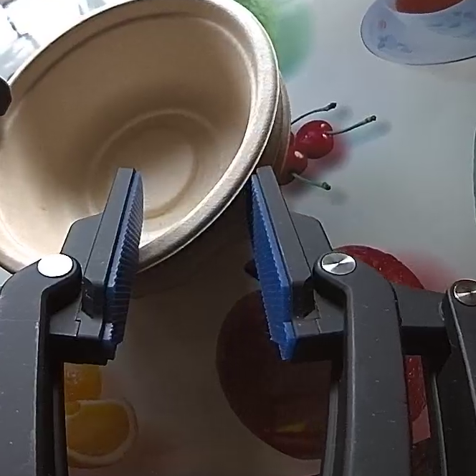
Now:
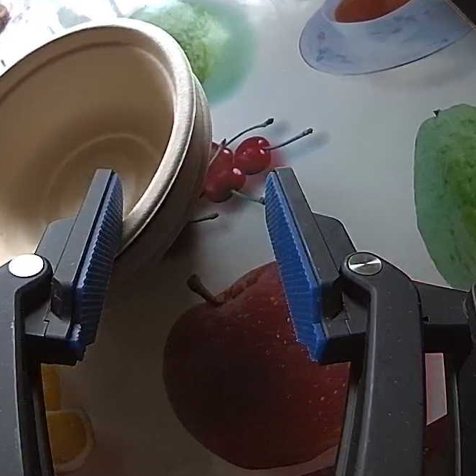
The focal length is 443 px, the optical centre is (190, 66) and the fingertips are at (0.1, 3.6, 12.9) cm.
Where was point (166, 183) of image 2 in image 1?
[251, 161]
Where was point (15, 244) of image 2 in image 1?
[60, 221]
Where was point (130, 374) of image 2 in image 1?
[179, 364]
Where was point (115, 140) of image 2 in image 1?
[170, 116]
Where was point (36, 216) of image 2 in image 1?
[83, 192]
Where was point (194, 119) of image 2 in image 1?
[277, 97]
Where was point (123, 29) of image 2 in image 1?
out of view
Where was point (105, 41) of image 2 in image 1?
[170, 11]
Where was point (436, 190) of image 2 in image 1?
out of view
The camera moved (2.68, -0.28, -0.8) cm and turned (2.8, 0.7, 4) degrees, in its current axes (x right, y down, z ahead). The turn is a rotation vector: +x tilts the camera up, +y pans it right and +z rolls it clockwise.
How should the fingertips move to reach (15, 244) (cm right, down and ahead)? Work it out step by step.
In image 1: (60, 221)
Lens distortion: too large to triangulate
Depth ≈ 17.0 cm
Right of the camera ≈ -7.6 cm
Down from the camera ≈ 7.7 cm
From the fingertips = (right, down, depth) − fingertips = (-7.6, 7.7, 17.0) − (0.1, 3.6, 12.9) = (-7.7, 4.1, 4.1) cm
If I closed now, would that point be between the fingertips? no
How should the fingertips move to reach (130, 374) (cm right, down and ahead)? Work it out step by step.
In image 1: (179, 364)
Lens distortion: too large to triangulate
Depth ≈ 14.7 cm
Right of the camera ≈ -2.4 cm
Down from the camera ≈ 12.5 cm
From the fingertips = (right, down, depth) − fingertips = (-2.4, 12.5, 14.7) − (0.1, 3.6, 12.9) = (-2.5, 8.9, 1.8) cm
If I closed now, would that point be between the fingertips? no
